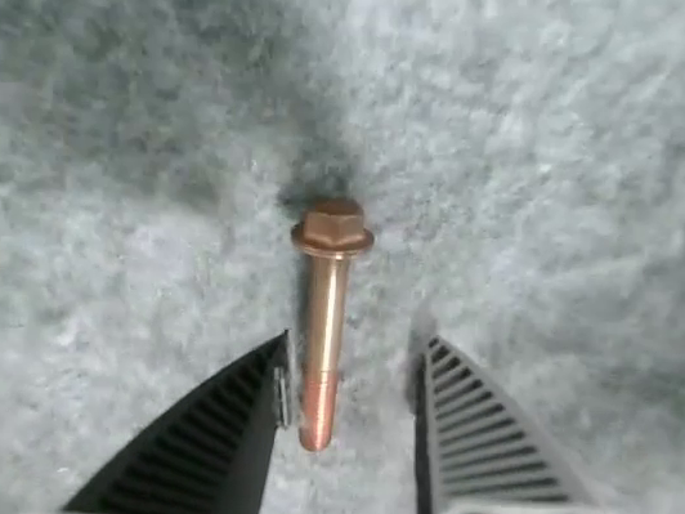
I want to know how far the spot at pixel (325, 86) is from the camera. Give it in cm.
13.6 cm
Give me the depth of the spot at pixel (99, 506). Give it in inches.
3.1 in
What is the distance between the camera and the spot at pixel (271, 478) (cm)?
17.3 cm
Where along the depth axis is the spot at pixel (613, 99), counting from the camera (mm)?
141 mm
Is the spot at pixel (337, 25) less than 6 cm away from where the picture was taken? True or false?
False
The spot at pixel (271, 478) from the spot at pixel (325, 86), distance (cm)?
11.4 cm
